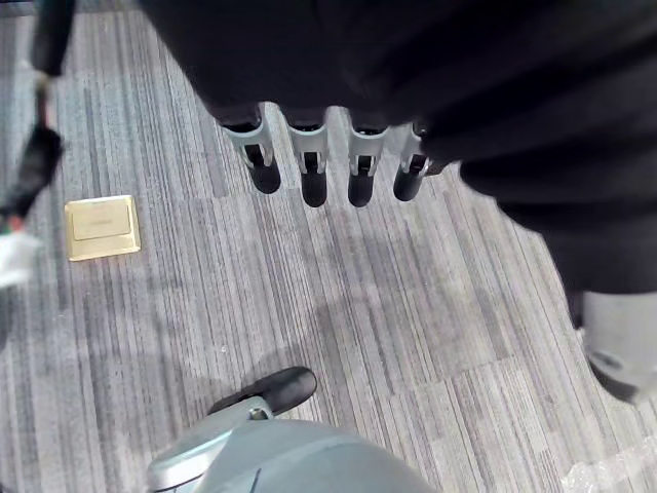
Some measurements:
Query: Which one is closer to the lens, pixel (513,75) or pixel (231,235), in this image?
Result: pixel (513,75)
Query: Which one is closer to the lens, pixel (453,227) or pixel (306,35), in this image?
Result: pixel (306,35)
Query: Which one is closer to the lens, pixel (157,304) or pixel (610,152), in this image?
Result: pixel (610,152)
